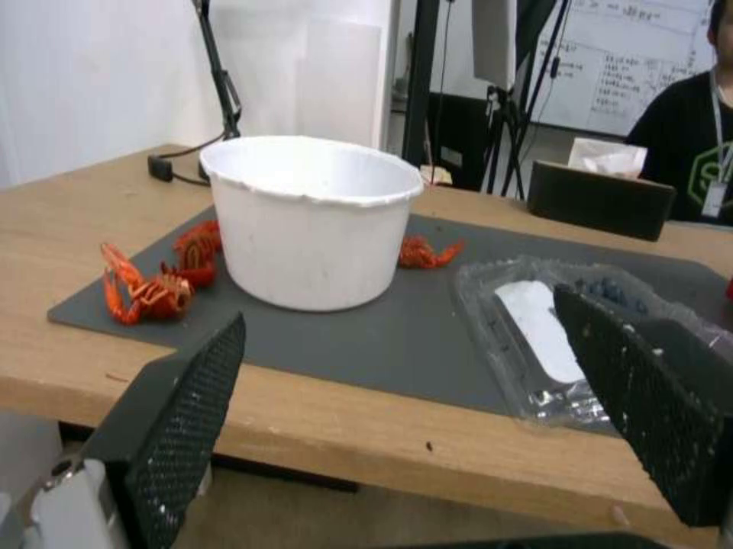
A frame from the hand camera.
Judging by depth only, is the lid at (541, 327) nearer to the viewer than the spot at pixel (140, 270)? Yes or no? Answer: Yes.
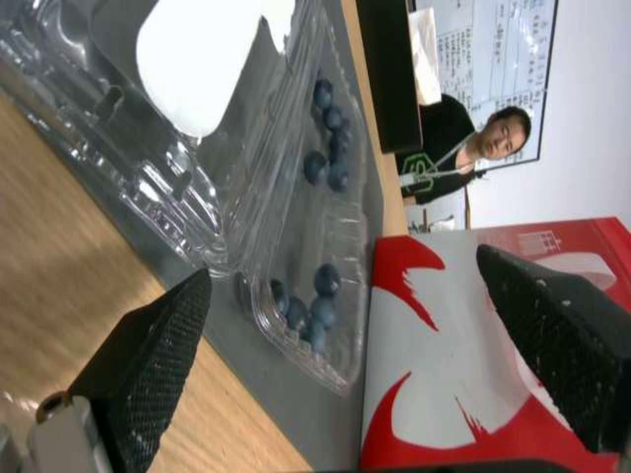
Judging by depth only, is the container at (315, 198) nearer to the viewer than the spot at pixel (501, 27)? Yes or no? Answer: Yes.
